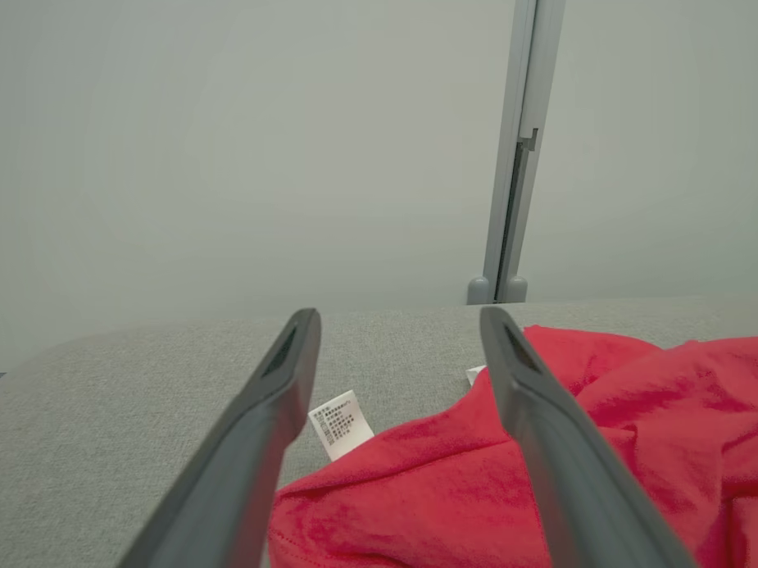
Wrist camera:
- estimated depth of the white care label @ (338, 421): 21.1 cm
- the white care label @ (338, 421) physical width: 2.5 cm
